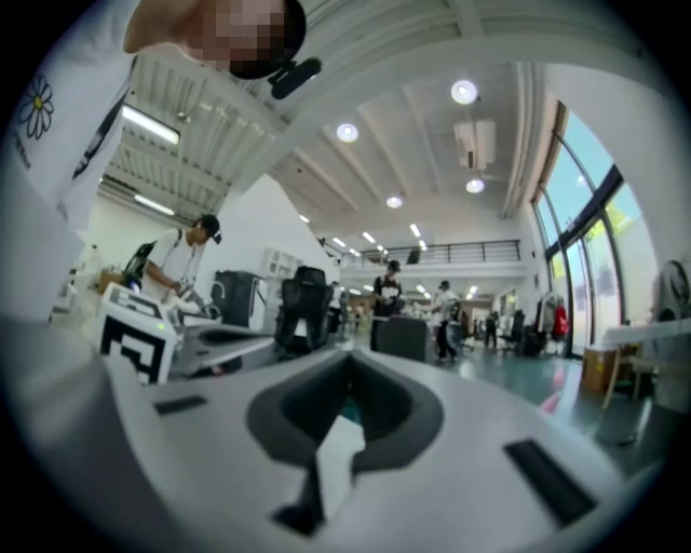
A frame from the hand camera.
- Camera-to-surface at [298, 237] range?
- 4.48m
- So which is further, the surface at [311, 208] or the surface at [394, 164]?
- the surface at [311, 208]
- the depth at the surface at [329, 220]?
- 9.15m
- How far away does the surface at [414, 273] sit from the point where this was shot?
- 6.10m
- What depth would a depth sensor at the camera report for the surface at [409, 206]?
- 6.81m
